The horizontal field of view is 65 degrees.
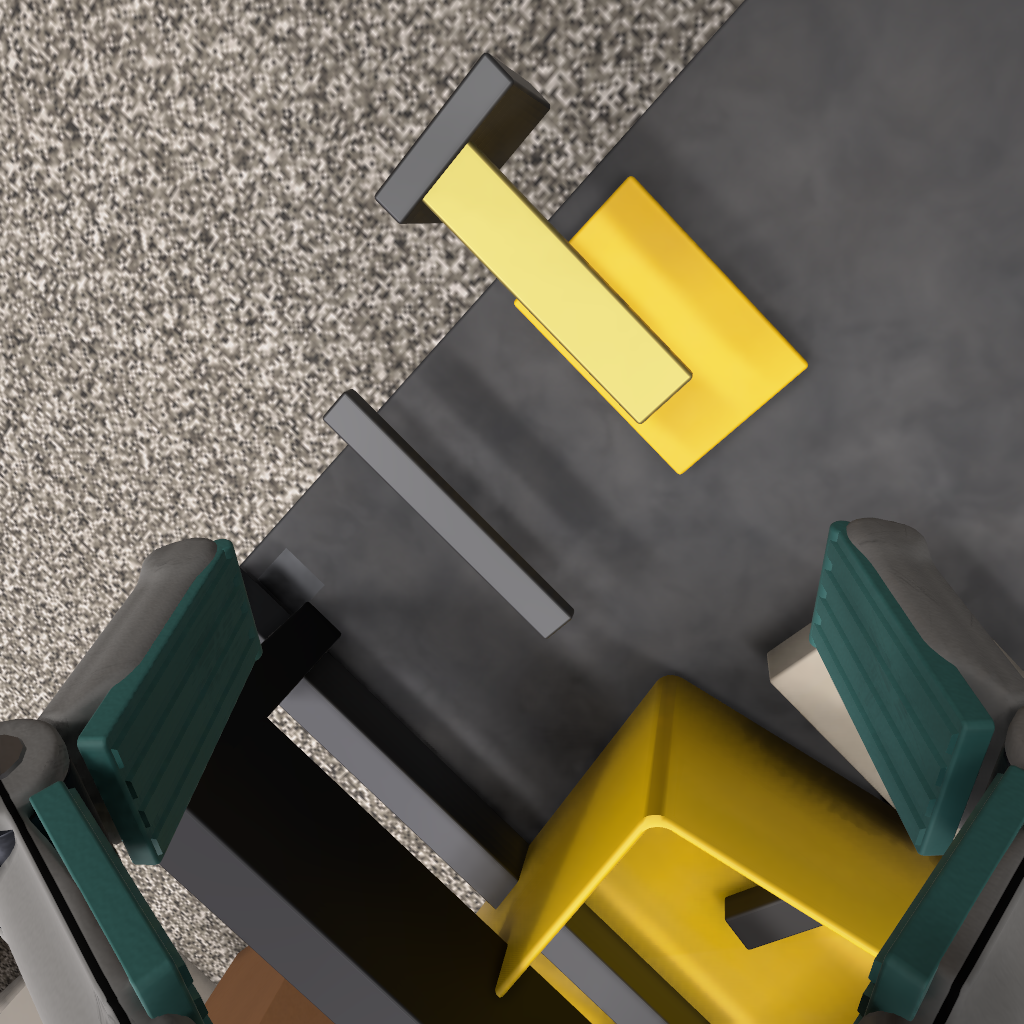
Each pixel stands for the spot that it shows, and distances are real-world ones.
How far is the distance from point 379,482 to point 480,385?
83 millimetres

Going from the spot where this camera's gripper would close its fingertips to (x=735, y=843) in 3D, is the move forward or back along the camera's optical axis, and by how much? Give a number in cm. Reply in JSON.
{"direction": "forward", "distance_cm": 20.9}

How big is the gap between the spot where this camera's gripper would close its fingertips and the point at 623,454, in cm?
28.3

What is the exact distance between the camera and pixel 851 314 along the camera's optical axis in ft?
1.19

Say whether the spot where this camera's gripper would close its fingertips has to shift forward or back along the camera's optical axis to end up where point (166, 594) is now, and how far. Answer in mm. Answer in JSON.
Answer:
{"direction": "back", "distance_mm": 19}

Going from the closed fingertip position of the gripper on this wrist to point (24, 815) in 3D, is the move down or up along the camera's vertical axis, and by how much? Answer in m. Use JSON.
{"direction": "down", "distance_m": 0.020}

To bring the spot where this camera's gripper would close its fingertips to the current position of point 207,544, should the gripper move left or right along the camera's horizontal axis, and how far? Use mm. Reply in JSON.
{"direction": "left", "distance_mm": 52}

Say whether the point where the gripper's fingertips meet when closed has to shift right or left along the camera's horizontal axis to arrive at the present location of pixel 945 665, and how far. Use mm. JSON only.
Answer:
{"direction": "right", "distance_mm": 50}

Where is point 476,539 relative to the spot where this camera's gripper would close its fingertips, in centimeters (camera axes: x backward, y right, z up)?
(-24.9, -2.0, -0.1)

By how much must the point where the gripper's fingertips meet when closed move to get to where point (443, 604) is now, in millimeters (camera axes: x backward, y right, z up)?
(-331, -43, -42)

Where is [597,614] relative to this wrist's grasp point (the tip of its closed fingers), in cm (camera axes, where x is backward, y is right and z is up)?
(-30.9, 4.5, -4.5)

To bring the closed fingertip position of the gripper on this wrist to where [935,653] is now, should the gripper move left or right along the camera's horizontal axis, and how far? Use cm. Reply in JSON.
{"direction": "right", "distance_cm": 5.0}

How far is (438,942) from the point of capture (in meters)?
0.39

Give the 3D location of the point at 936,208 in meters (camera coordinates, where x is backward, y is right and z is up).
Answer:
(-0.341, 0.182, 0.130)

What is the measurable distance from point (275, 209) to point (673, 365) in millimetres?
1161

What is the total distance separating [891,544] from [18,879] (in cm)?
11.9

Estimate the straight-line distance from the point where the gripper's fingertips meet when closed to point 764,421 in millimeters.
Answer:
285

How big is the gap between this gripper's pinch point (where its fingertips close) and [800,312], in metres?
0.29

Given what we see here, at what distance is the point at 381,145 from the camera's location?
122.3cm

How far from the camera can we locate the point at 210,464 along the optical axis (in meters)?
1.49
